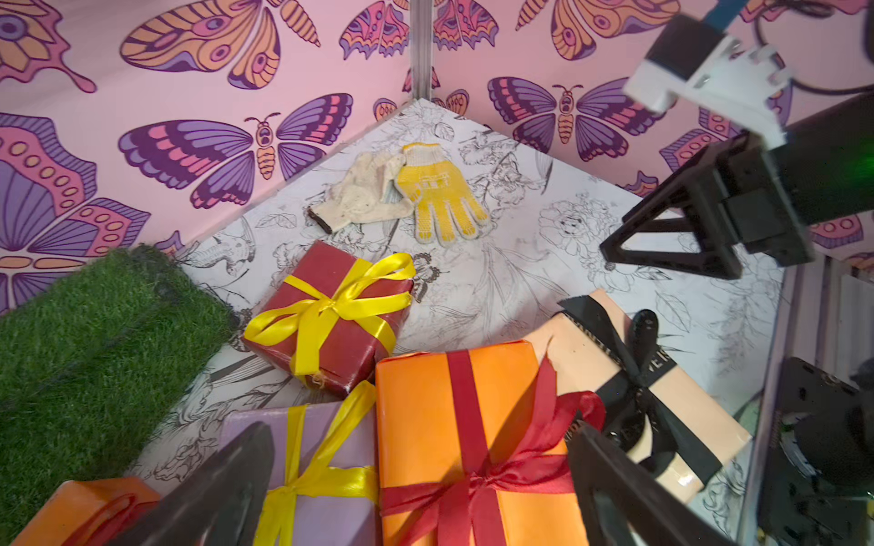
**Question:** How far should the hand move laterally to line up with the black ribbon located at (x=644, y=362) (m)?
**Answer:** 0.219m to the right

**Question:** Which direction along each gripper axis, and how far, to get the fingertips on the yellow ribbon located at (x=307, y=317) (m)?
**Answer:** 0.118m to the left, 0.099m down, 0.199m forward

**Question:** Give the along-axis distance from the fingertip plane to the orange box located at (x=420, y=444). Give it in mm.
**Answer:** 87mm

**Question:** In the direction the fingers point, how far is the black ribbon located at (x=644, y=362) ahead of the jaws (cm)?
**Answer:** 16.6cm

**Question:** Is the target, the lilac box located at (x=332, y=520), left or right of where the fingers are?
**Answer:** left

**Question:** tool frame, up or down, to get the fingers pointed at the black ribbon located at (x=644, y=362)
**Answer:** down

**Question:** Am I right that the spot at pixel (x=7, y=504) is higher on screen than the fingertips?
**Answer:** no

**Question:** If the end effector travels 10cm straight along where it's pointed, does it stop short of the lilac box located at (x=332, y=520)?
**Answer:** no

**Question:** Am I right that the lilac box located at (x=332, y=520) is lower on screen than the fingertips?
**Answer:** yes

